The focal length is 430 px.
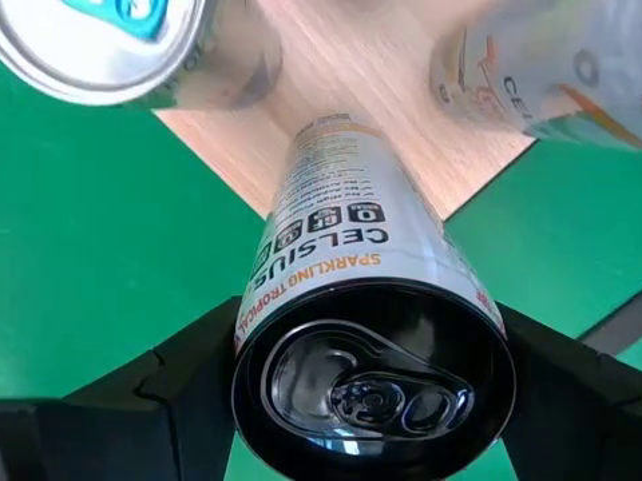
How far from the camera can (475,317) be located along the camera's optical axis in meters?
0.076

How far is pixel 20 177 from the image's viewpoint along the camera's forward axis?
274 mm

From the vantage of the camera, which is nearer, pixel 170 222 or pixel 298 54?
pixel 298 54

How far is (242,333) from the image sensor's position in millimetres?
79

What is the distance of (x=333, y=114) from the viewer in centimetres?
21.9

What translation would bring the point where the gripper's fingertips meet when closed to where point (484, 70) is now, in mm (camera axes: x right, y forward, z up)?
(43, 30, 74)

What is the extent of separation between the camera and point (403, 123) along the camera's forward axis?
0.220m

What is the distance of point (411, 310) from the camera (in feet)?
0.249

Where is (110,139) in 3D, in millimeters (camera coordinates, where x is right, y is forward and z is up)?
(-131, 267, 63)

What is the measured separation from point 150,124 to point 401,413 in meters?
0.243

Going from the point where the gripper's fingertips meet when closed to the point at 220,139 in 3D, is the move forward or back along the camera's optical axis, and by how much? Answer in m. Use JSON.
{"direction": "forward", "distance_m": 0.114}

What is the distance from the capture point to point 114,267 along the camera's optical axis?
0.291 metres

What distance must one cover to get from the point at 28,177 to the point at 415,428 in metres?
0.292

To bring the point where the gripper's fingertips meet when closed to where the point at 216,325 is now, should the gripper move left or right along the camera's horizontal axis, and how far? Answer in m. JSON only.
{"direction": "left", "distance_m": 0.031}

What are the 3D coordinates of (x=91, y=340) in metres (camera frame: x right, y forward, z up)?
(-0.164, 0.307, -0.071)

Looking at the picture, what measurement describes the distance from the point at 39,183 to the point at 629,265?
0.389 meters

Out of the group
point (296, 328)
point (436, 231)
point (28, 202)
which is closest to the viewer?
point (296, 328)

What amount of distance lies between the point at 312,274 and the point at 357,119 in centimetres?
15.6

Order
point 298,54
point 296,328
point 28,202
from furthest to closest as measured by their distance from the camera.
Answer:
point 28,202 > point 298,54 > point 296,328

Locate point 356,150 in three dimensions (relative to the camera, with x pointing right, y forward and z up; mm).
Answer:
(12, 144, 30)

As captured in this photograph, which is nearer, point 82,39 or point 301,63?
point 82,39

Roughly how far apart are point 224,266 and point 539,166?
0.211m

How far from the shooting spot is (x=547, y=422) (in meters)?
0.074

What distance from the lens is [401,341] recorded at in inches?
3.02

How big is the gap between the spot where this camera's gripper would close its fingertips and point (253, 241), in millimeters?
186

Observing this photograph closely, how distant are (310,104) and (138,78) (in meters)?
0.131

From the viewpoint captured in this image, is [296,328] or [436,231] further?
[436,231]
